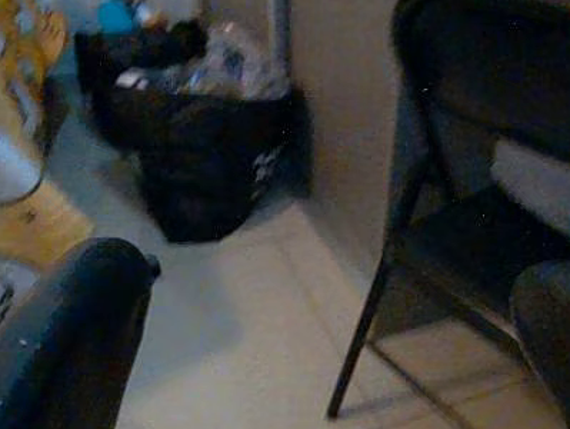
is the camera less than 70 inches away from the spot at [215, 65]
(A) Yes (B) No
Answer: (A)
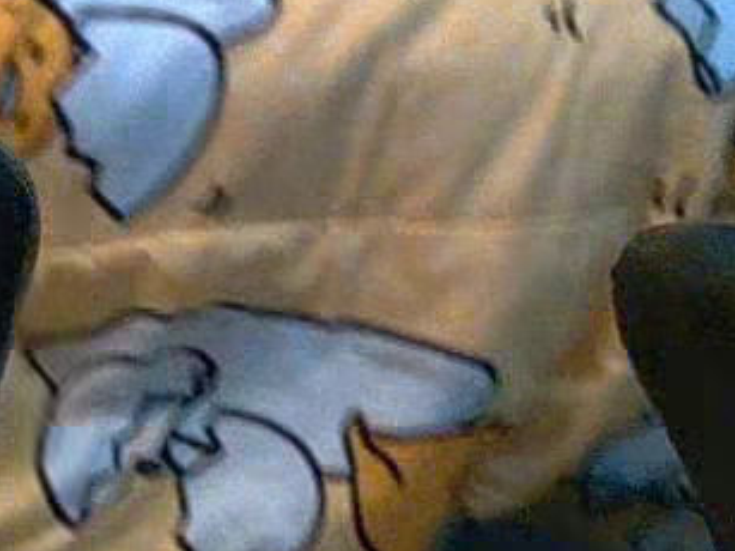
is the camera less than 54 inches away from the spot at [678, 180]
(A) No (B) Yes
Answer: (B)
